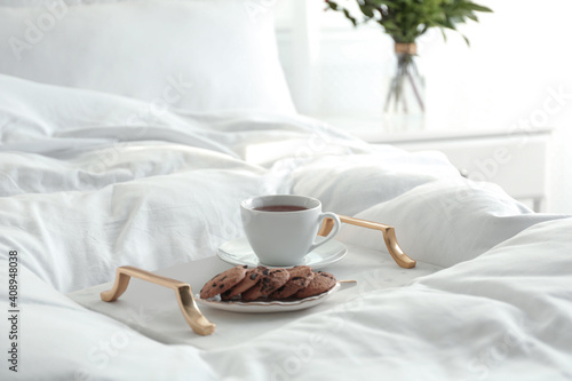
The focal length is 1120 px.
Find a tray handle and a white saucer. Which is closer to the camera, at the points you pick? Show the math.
Tray handle: pixel (167, 283), depth ≈ 118.5 cm
White saucer: pixel (252, 260), depth ≈ 135.8 cm
Comparison: 118.5 < 135.8
Closer: tray handle
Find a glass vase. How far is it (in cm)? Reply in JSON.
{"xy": [405, 93], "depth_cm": 306.8}
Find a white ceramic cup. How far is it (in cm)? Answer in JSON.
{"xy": [285, 228], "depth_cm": 130.9}
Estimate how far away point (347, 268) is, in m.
1.357
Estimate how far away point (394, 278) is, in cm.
131.4
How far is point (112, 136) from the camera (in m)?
2.120
